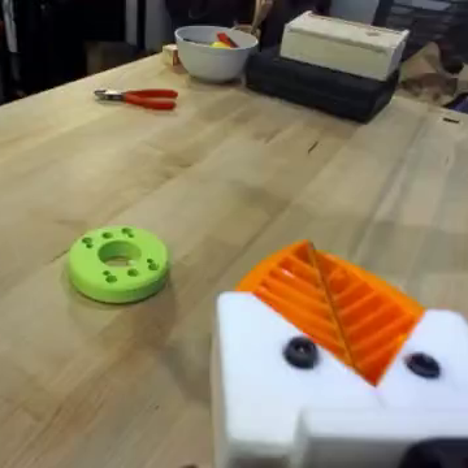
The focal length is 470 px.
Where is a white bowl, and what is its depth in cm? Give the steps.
Position in the image: (215, 52)
Edge pixels: (178, 52), (247, 56)
Size in the image = √((247 - 178)² + (56 - 52)²) = 69 px
Physical size ≈ 12.3 cm
Depth = focal length · physical size / size in the image = 470 · 12.3 / 69 = 83.8 cm
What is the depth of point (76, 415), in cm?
31.2
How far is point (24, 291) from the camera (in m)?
0.399
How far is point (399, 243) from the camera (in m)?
0.501
